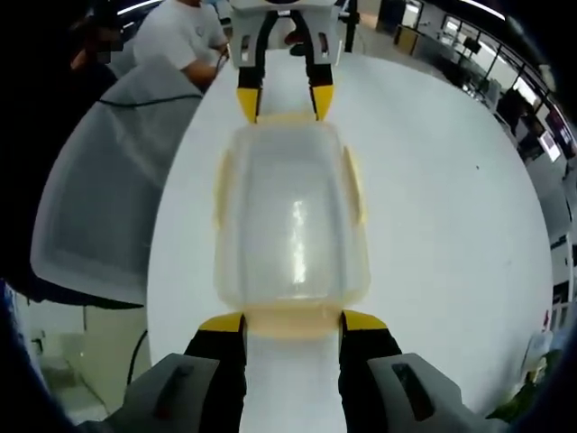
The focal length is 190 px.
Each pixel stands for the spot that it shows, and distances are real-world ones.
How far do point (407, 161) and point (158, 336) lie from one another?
0.434 m

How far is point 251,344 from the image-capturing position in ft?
0.554

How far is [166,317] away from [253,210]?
176 millimetres

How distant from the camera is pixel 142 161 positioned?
22.4 cm

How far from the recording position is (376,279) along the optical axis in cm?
18.9

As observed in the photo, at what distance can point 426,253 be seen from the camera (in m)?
0.196

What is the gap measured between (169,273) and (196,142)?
0.213m

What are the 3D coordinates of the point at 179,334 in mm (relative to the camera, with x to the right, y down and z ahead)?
(-133, 134, 171)

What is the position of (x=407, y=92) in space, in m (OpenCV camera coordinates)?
(0.303, -0.337, 0.339)

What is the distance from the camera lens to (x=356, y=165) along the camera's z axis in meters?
0.243

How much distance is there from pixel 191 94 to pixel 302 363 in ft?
1.647

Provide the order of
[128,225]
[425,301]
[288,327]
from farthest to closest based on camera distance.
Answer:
[128,225]
[425,301]
[288,327]

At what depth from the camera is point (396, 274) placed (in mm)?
189

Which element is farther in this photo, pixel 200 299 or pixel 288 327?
pixel 200 299

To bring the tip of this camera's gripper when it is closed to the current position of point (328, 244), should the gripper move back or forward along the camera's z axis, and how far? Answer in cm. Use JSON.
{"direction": "forward", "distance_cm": 4.1}

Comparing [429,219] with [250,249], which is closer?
[250,249]

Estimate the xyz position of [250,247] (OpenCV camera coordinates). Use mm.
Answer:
(-37, 23, 171)

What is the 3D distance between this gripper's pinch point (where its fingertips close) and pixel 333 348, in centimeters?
9.1

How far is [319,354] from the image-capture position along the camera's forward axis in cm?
16.3

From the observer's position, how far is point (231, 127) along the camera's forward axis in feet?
0.915

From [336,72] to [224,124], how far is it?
12.34 inches

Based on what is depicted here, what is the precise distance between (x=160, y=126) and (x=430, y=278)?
1.563 feet

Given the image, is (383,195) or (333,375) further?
(383,195)

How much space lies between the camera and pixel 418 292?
17.9 cm

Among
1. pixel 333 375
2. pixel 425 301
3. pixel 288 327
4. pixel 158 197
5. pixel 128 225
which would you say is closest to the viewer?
pixel 288 327

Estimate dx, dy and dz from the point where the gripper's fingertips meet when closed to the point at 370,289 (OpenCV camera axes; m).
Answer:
(0.074, 0.017, 0.058)

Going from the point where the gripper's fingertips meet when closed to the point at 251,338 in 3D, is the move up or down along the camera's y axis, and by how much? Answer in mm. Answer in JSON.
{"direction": "down", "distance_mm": 67}
